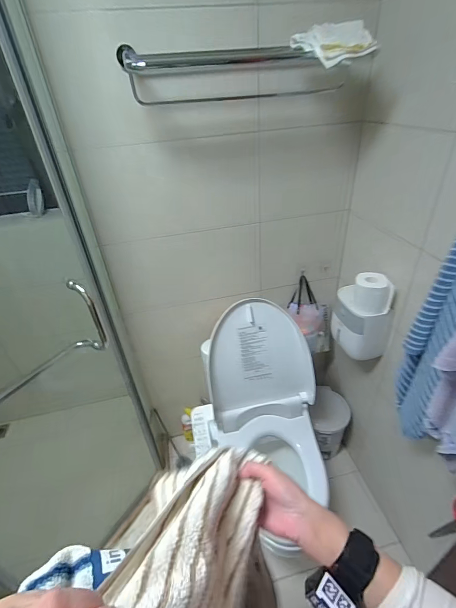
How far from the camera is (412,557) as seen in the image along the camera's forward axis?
1.220 m

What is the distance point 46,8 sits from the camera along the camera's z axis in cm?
78.2

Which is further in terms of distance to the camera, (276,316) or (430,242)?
(276,316)

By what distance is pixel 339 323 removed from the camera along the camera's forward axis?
4.022ft

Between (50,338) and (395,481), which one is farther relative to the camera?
(50,338)

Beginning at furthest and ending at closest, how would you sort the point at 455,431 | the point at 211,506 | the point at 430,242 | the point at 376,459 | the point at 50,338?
1. the point at 50,338
2. the point at 376,459
3. the point at 430,242
4. the point at 455,431
5. the point at 211,506

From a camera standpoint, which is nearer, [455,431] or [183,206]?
[455,431]

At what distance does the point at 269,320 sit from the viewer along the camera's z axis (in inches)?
46.60

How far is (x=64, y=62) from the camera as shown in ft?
2.884

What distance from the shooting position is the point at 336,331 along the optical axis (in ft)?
4.138

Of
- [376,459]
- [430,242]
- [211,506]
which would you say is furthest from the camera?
[376,459]

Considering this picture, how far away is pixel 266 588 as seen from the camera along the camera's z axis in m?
0.507

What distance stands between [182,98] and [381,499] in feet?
5.835

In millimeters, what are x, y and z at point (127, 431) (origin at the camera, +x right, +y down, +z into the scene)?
(-610, 778, 1920)

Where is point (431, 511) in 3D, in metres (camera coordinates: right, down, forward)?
(0.727, 0.743, 1.128)

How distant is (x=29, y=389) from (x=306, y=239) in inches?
76.15

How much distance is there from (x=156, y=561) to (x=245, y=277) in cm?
115.2

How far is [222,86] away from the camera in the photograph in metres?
0.963

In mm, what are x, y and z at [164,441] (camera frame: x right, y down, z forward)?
(-339, 737, 1689)

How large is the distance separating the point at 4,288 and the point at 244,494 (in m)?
1.927

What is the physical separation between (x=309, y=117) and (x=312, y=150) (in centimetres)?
11.4

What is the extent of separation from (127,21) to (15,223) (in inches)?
49.09

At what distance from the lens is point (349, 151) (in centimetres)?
114.2
